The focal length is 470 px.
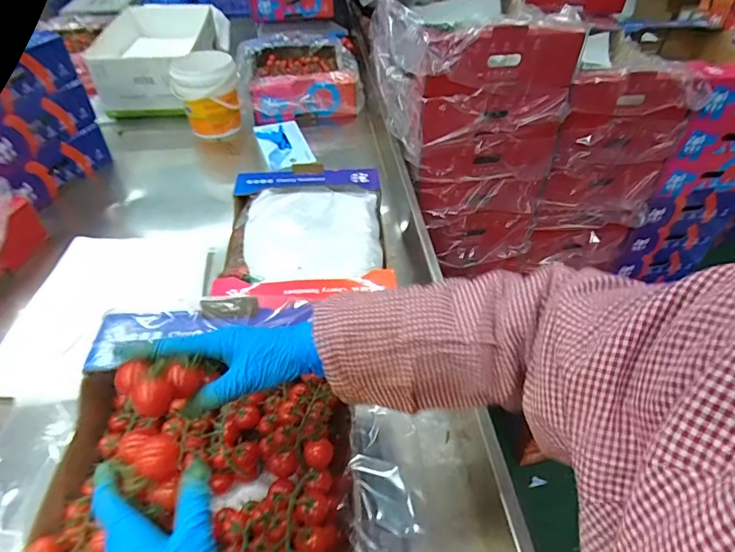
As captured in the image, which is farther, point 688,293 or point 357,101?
point 357,101

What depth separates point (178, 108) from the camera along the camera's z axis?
4.090 ft

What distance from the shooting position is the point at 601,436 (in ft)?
0.897

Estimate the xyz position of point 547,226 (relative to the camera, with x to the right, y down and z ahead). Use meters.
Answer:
(0.423, -0.116, 1.105)

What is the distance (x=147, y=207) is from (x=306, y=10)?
0.930 m

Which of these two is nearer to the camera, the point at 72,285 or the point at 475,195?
the point at 72,285

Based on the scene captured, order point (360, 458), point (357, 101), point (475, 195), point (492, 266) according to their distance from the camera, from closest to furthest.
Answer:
point (360, 458)
point (475, 195)
point (492, 266)
point (357, 101)

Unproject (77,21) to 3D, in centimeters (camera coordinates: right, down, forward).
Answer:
(-90.8, -79.8, 147.0)

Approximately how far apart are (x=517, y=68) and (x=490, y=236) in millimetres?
379

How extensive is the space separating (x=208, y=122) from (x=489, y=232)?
751 millimetres

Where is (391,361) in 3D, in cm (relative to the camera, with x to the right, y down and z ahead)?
(1.9, 7.1, 38.5)

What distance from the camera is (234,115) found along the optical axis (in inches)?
47.07

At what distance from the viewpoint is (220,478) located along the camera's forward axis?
47.8cm

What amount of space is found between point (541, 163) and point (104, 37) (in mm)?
1354

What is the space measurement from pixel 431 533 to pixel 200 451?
296mm

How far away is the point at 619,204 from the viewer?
3.507 ft

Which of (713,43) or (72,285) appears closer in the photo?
(72,285)

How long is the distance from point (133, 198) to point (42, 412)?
70.9cm

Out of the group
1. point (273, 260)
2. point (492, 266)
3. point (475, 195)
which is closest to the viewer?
point (273, 260)

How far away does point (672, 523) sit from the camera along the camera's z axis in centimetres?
20.1

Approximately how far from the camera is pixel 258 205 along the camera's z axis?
868 mm

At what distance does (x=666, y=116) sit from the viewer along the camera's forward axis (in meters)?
0.937

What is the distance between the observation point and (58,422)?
455mm
